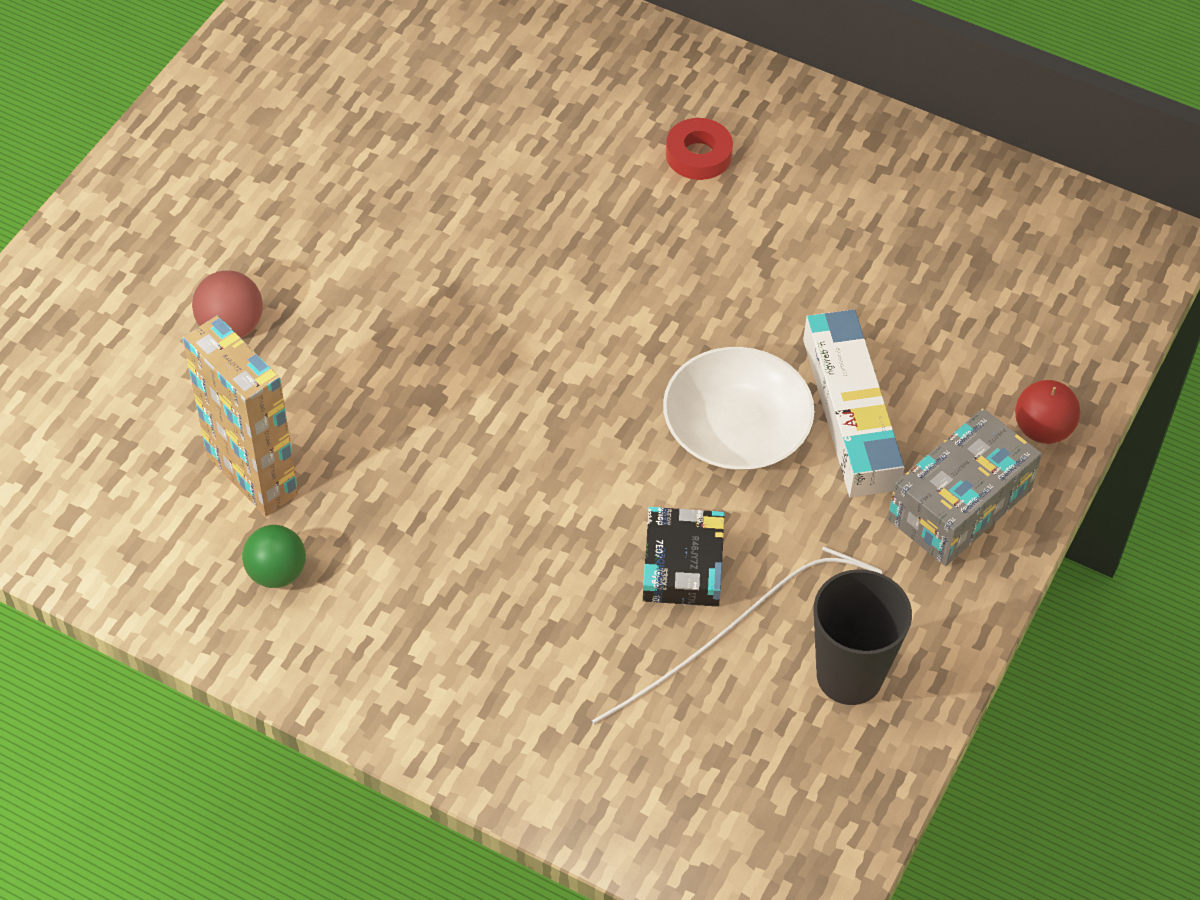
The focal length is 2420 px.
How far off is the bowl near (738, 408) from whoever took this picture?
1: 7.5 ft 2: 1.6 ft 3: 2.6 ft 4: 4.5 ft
1
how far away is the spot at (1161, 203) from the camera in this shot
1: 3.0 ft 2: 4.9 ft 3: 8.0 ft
3
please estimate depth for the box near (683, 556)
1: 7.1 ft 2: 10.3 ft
1
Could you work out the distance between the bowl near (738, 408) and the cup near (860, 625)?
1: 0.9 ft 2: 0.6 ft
1
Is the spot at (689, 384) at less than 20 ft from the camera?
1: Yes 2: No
1
